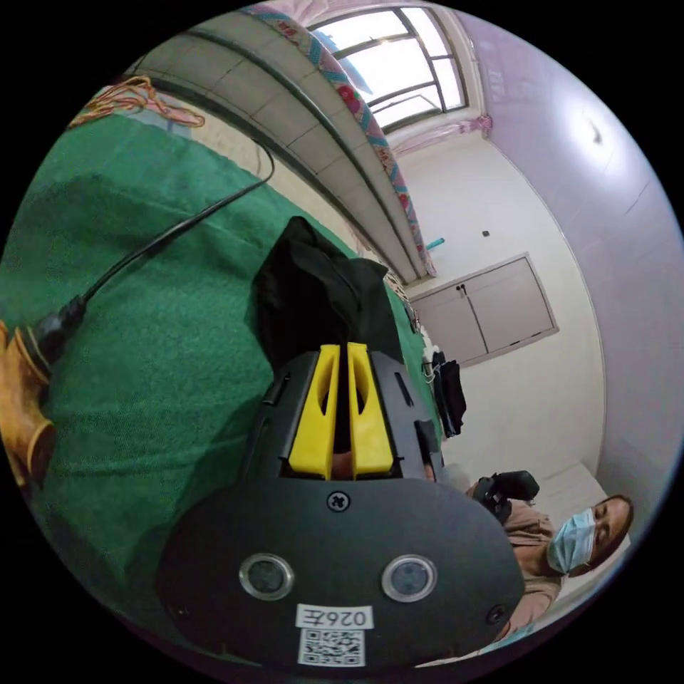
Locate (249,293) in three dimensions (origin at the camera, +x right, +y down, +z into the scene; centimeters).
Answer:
(-11.0, -6.3, 20.9)

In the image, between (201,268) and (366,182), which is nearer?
(201,268)

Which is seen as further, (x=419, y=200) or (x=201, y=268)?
(x=419, y=200)

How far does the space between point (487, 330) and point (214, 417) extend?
3314mm

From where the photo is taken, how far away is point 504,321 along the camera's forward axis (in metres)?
2.42

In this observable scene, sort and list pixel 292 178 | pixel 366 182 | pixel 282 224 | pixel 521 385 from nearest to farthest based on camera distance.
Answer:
1. pixel 282 224
2. pixel 292 178
3. pixel 366 182
4. pixel 521 385

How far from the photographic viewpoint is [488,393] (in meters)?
2.51

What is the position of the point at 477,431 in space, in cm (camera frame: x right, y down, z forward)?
(204.8, 126.9, 254.1)

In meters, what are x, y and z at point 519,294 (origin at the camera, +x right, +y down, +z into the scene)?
(2.629, -0.819, 2.278)

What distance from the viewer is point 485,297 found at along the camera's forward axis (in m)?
2.54

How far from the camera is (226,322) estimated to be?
174 millimetres

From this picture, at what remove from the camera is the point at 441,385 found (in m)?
1.09

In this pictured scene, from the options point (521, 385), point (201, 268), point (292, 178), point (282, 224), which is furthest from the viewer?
point (521, 385)

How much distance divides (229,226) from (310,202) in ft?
1.29

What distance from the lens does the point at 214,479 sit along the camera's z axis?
11.0 cm

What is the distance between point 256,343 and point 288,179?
1.628 feet

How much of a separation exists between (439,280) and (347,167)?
2456mm

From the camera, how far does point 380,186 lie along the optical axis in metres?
1.07

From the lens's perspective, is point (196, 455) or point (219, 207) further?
point (219, 207)

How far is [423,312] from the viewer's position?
2976mm

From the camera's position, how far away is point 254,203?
0.726 ft

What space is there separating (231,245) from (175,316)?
0.368 ft

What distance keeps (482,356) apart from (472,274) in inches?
49.62
